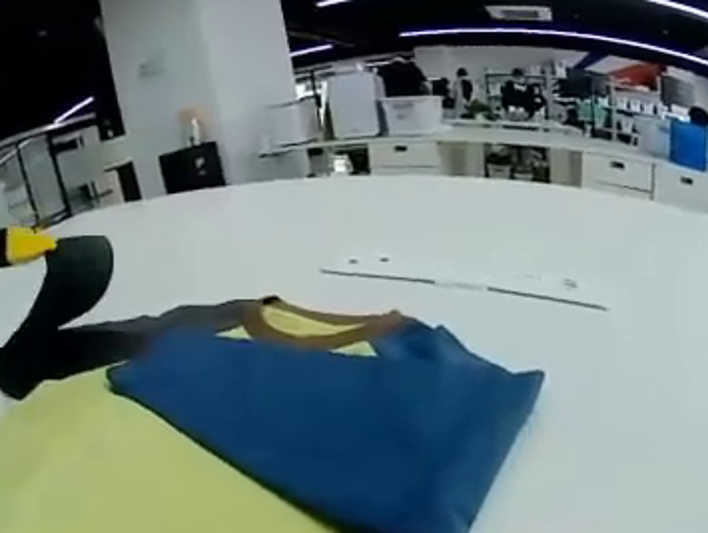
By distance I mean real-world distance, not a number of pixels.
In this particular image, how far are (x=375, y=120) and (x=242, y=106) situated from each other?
980mm

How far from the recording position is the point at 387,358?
0.28 m

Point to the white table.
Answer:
(693,412)

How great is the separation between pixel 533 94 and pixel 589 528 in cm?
590.5

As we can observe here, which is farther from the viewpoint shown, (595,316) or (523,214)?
(523,214)

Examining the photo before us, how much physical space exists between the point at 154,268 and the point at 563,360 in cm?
53.2

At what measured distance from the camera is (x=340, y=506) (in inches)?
6.44

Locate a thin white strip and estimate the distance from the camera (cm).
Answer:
(461, 284), 39.6 cm

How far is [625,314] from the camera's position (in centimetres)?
32.3

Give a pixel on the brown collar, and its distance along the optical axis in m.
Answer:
(304, 324), 0.340 m

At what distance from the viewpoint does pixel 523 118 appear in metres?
4.97

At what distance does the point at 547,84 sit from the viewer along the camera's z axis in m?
5.12

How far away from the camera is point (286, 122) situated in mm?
2498

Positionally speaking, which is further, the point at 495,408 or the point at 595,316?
the point at 595,316

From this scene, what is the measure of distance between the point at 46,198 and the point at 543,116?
6915mm

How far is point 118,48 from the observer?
2540 millimetres

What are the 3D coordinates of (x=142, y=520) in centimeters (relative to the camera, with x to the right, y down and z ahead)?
(-10.5, 12.3, 16.2)

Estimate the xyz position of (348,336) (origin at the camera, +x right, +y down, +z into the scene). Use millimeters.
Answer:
(-4, 53, 314)

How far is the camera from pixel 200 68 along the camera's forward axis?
2429 mm
